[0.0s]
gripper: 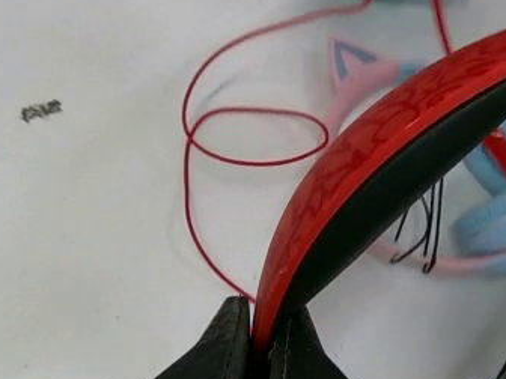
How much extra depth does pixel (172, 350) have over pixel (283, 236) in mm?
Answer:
About 275 mm
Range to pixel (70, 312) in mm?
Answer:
About 388 mm
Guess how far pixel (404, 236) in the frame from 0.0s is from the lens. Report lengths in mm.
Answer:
About 448 mm
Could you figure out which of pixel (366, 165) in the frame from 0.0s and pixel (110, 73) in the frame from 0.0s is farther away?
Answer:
Pixel (110, 73) in the frame from 0.0s
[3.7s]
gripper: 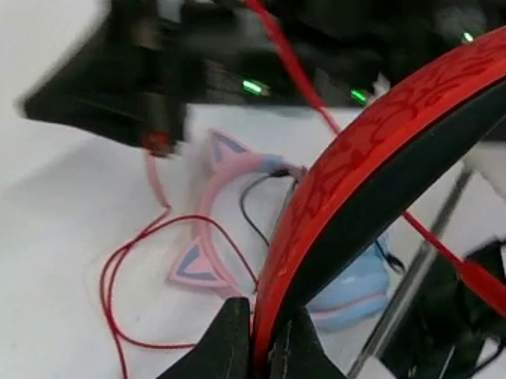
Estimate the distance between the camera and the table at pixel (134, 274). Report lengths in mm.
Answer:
About 510 mm
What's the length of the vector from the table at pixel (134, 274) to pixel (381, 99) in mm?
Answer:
About 421 mm
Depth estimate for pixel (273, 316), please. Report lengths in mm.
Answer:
About 112 mm
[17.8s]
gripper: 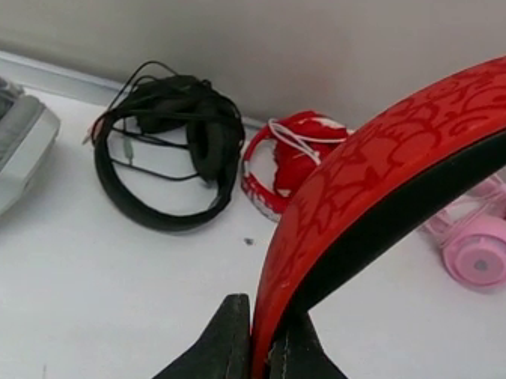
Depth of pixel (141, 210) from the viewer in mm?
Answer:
About 629 mm
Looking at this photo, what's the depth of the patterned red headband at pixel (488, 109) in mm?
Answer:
About 97 mm
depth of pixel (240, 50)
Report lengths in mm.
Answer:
About 705 mm
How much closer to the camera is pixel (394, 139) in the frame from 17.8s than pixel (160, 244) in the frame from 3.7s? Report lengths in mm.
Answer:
432 mm
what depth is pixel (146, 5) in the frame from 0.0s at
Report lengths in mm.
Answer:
About 496 mm
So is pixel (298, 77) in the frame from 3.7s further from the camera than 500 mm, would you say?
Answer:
No
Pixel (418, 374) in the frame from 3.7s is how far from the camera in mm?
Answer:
About 606 mm
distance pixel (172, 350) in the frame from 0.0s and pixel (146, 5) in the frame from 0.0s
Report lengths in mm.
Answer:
About 276 mm
